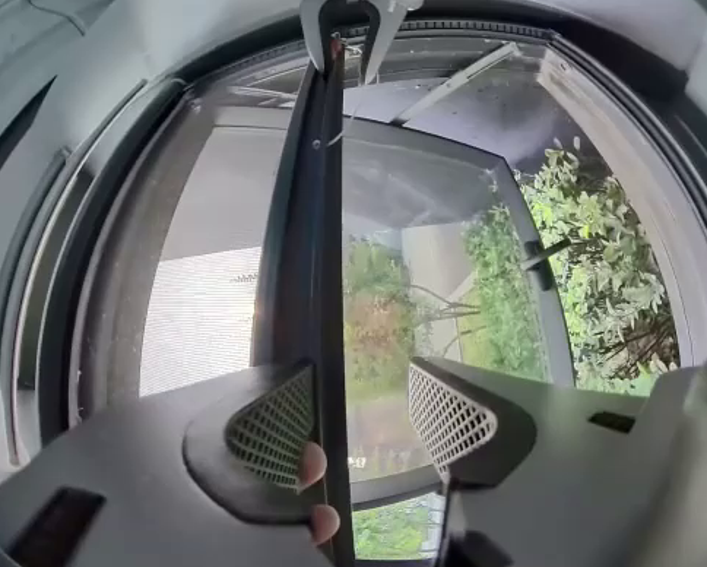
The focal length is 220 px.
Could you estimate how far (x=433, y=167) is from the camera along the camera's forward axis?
475mm

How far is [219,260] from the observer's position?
30.6 cm

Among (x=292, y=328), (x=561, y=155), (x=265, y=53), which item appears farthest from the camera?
(x=561, y=155)

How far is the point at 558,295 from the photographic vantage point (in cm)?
37.8

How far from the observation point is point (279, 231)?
4.31 inches

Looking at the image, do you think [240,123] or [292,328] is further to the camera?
[240,123]

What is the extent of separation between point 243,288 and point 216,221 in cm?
12.6

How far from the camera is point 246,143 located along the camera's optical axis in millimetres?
382

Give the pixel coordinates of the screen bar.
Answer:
[323,241]

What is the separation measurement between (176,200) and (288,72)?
31.8 cm

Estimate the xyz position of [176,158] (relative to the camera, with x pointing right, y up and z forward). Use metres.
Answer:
(-0.316, 0.205, 0.294)

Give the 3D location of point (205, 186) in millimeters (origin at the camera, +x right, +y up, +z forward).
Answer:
(-270, 165, 335)

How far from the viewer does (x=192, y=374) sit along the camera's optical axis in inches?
10.17

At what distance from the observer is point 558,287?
0.480 metres

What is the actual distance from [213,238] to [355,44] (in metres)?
0.409

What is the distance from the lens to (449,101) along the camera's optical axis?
16.42 inches

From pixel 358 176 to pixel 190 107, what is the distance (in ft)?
1.222
